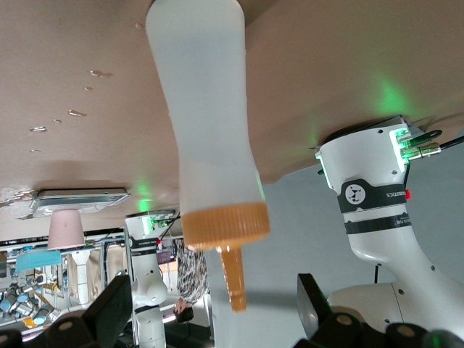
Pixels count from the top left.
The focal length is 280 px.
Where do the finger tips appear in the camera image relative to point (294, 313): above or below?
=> Above.
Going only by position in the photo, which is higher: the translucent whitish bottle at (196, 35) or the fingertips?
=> The translucent whitish bottle at (196, 35).
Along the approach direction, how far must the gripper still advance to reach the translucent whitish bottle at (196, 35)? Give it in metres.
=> Approximately 0.020 m.
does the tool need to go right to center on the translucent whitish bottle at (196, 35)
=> no
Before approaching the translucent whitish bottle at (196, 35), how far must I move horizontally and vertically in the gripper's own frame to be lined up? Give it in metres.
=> Left by 0.012 m, up by 0.142 m.
